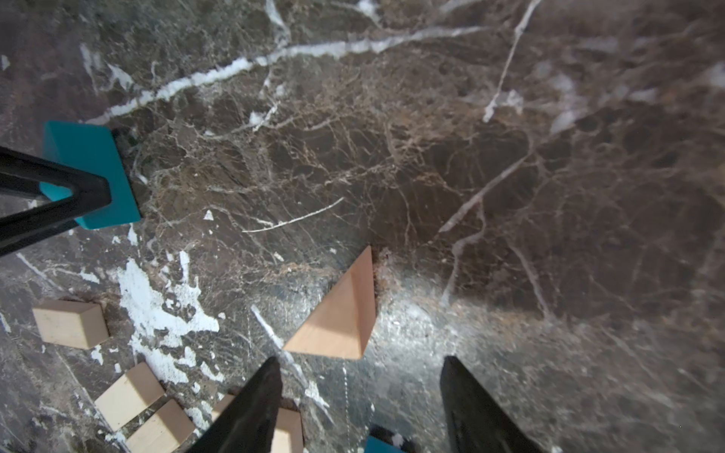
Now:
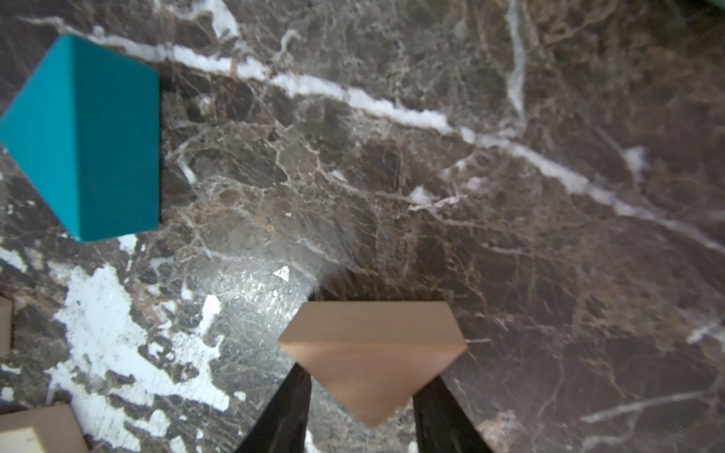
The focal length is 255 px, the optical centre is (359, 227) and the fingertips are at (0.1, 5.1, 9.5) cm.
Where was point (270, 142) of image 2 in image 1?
[170, 135]
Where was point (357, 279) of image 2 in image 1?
[247, 197]
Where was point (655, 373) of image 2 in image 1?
[475, 162]
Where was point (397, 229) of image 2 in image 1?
[253, 149]
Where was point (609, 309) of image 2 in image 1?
[410, 128]
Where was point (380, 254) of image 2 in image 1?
[251, 172]
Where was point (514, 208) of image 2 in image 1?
[311, 91]
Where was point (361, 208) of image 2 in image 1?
[228, 147]
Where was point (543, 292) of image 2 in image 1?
[359, 141]
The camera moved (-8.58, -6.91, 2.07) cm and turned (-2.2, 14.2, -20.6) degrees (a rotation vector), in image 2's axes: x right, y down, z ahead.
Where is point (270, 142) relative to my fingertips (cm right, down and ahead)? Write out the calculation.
In image 1: (170, 135)
Lens distortion: small
With the camera's turn undone = (170, 135) rotated by (2.2, -14.2, 20.6) degrees = (108, 9)
Parallax in x = 108 − 270 = -162 px
Pixels from centre = 108 − 359 = -251 px
Depth = (focal length × move right − pixels from centre × move ahead) / parallax = (255 × (-8.58) − (-251) × 2.07) / (-162) = (-2187.9 − (-519.57)) / (-162) = -1668.33 / (-162) = 10.3 cm
Right of the camera ≈ -3.6 cm
Down from the camera ≈ -3.2 cm
Offset = (right, down, depth) − fingertips = (-3.6, -3.2, 10.3) − (0.1, 5.1, 9.5) = (-3.7, -8.3, 0.8) cm
If I closed now, would that point be between the fingertips? no
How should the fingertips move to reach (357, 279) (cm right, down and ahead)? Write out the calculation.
In image 1: (247, 197)
Lens distortion: small
With the camera's turn undone = (247, 197) rotated by (2.2, -14.2, 20.6) degrees = (184, 126)
Parallax in x = 184 − 357 = -173 px
Pixels from centre = 184 − 359 = -175 px
Depth = (focal length × move right − pixels from centre × move ahead) / parallax = (255 × (-8.58) − (-175) × 2.07) / (-173) = (-2187.9 − (-362.25)) / (-173) = -1825.65 / (-173) = 10.6 cm
Right of the camera ≈ -0.1 cm
Down from the camera ≈ 2.0 cm
Offset = (right, down, depth) − fingertips = (-0.1, 2.0, 10.6) − (0.1, 5.1, 9.5) = (-0.2, -3.1, 1.1) cm
If I closed now, would that point be between the fingertips? no
